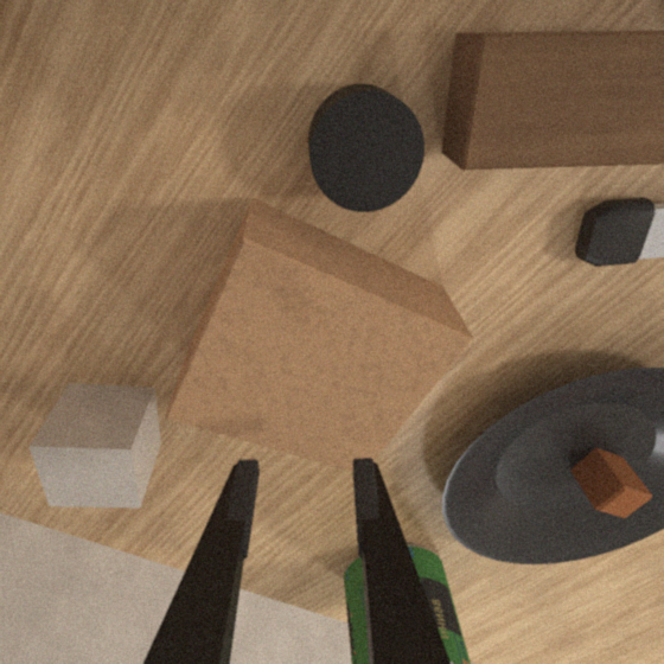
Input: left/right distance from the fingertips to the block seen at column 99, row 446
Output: Left by 8.0cm.
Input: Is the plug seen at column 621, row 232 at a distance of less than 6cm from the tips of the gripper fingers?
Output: No.
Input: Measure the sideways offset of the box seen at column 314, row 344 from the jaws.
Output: Right by 0.3cm.
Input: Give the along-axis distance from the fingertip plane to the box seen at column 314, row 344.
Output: Approximately 2.4cm.
